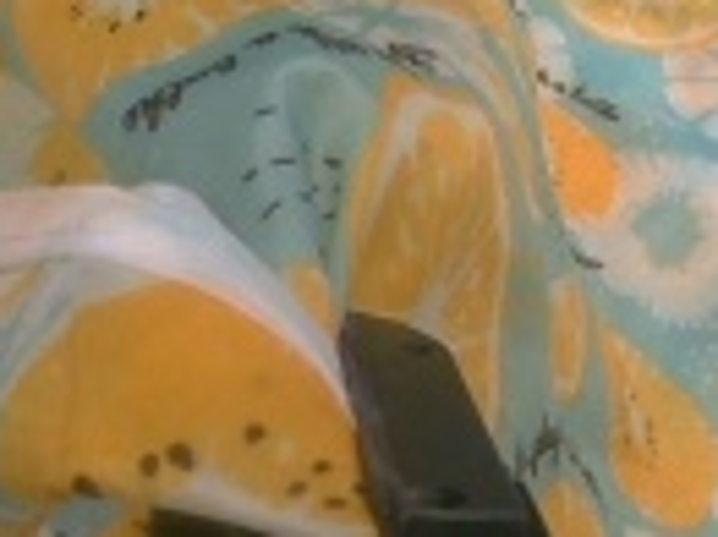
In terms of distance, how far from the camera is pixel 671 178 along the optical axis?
0.914ft

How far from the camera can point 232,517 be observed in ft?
0.28

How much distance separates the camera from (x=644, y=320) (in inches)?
10.15

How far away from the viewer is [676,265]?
0.870 feet

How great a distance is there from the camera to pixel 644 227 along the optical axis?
0.890 feet

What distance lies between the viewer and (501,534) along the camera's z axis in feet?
0.26

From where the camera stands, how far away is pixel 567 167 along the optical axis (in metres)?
0.28
